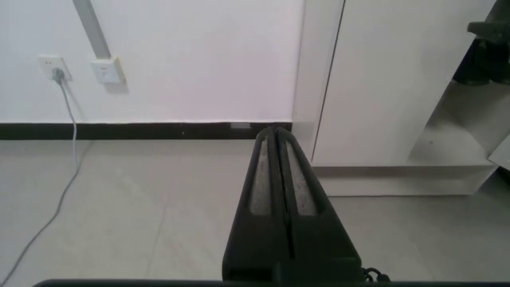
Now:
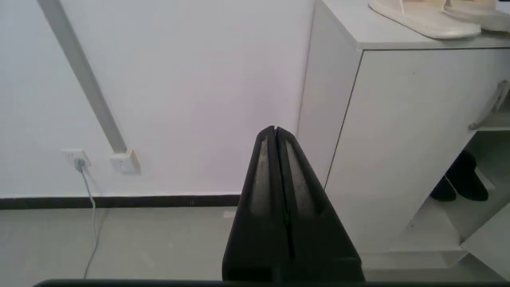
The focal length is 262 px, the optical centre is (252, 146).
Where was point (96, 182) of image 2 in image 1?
[78, 104]
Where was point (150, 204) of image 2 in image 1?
[137, 134]
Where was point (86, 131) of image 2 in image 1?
[64, 28]
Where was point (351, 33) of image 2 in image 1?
out of view
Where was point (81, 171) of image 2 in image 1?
[61, 84]
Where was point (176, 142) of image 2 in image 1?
[165, 45]
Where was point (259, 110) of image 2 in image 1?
[256, 0]
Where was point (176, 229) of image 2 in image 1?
[165, 158]
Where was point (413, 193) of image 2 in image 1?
[437, 53]
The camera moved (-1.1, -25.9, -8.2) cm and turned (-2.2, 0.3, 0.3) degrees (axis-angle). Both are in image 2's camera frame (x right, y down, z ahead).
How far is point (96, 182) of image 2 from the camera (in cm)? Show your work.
Same point in image 1: (78, 104)
Lens distortion: small
Corrected for the turn = (78, 104) rotated by (2.2, -0.3, -0.3) degrees = (75, 94)
Shift in y = 94 - 182 = -88 px
Pixels from centre = 94 - 146 = -52 px
Depth = (focal length * move down - pixels from centre * move ahead) / shift = (262 * (-25.9) - (-52) * (-8.2)) / (-88) = (-6785.8 - 426.4) / (-88) = -7212.2 / (-88) = 82.0 cm
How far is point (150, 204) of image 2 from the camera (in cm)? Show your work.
Same point in image 1: (137, 134)
Lens distortion: small
Corrected for the turn = (137, 134) rotated by (2.2, -0.3, -0.3) degrees = (135, 124)
Shift in y = 124 - 204 = -80 px
Pixels from centre = 124 - 146 = -22 px
Depth = (focal length * move down - pixels from centre * move ahead) / shift = (262 * (-25.9) - (-22) * (-8.2)) / (-80) = (-6785.8 - 180.4) / (-80) = -6966.2 / (-80) = 87.1 cm
